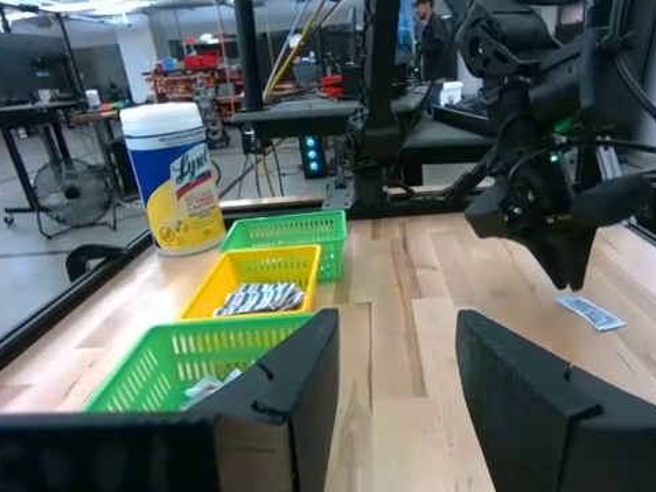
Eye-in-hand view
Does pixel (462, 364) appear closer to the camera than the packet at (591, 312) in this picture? yes
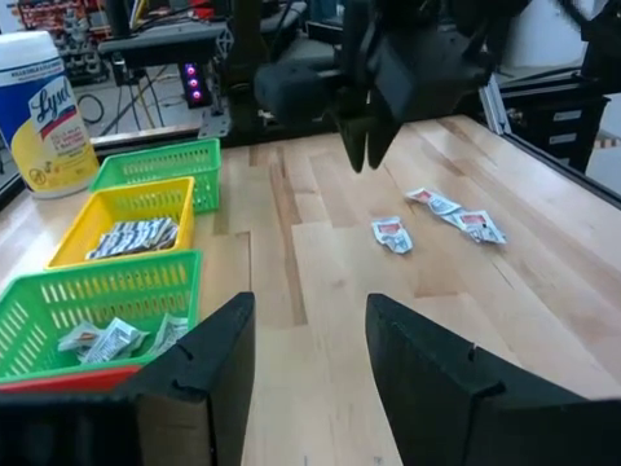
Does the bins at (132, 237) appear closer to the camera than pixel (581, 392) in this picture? no
